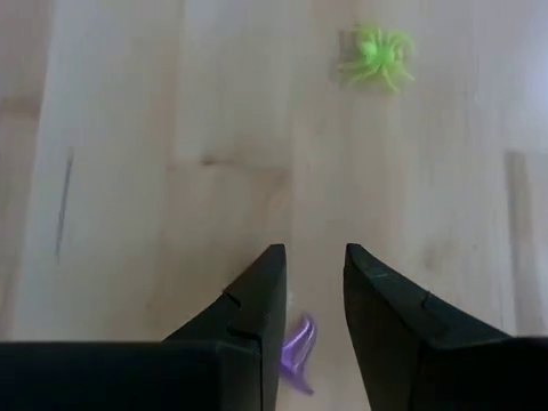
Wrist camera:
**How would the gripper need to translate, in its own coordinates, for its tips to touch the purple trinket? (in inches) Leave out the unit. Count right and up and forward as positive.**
(-0.3, -1.4, +0.2)

